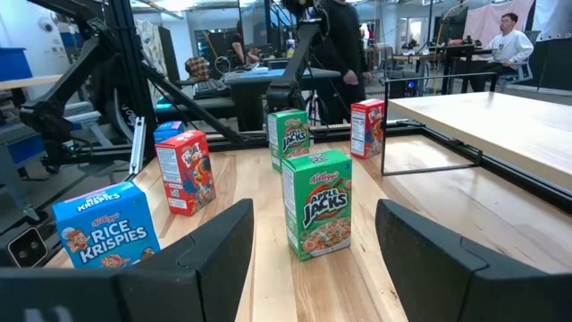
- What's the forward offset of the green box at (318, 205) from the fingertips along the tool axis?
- About 0.198m along the axis.
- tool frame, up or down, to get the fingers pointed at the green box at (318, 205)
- Go down.
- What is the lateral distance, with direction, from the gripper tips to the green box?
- 0.022m right.
